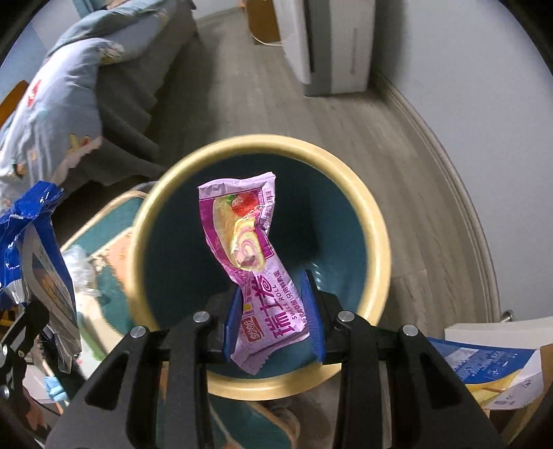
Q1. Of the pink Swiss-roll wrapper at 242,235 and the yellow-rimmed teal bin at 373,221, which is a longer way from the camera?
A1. yellow-rimmed teal bin

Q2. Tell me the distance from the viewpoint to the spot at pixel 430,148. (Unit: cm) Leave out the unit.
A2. 42.6

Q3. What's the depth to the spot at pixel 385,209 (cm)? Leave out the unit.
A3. 44.2

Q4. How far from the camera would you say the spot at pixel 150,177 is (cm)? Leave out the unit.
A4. 54.1

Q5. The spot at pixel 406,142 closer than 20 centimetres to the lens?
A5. No

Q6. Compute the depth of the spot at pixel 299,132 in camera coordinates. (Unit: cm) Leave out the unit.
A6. 55.7

